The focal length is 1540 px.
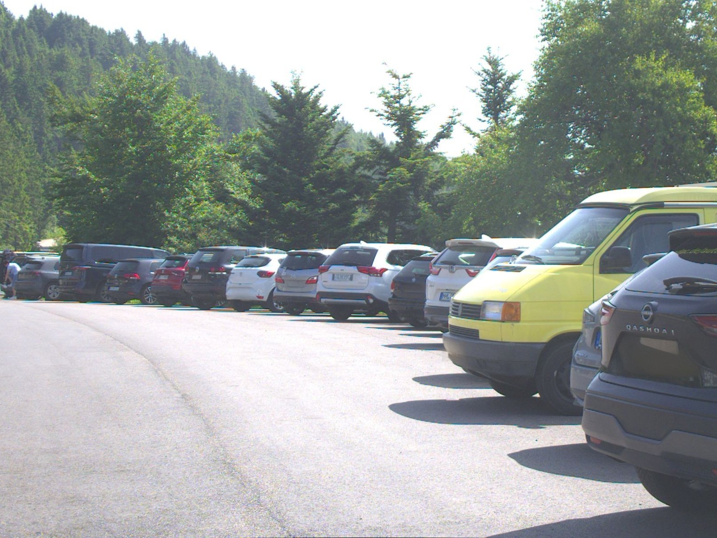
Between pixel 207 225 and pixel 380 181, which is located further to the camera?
pixel 207 225

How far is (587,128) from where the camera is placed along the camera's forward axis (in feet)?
115

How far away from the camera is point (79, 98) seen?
6924 cm

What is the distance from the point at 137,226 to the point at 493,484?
2004 inches

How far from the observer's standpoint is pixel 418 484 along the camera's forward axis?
919cm

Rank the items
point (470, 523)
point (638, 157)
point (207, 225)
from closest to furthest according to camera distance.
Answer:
1. point (470, 523)
2. point (638, 157)
3. point (207, 225)

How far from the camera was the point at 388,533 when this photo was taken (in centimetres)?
773

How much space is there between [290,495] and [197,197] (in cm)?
5002

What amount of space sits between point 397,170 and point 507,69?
5298 millimetres

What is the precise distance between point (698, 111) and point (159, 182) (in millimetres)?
30497

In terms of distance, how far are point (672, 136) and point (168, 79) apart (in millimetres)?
30415

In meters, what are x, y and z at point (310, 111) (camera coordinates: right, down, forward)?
(-1.63, -5.37, 52.73)

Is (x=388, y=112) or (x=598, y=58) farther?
(x=388, y=112)

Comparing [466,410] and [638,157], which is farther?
[638,157]

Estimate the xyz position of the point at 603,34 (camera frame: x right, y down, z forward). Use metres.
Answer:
(5.47, -5.21, 34.31)

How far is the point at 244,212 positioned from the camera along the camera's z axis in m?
56.6

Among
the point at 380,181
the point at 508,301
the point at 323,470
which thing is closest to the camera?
the point at 323,470

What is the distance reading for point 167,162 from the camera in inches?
2312

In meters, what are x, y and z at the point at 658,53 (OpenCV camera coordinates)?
(6.79, -4.84, 34.66)

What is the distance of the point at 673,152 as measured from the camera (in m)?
33.1

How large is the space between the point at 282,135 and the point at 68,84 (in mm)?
19068

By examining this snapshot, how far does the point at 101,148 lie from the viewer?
69.6m

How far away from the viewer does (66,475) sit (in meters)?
9.78
